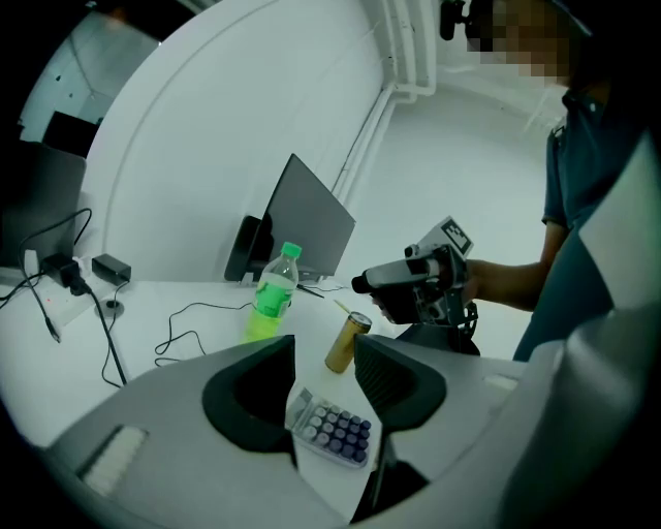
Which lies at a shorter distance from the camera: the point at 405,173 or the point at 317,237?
the point at 317,237
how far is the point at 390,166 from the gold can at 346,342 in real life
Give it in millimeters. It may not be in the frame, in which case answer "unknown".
1433 mm
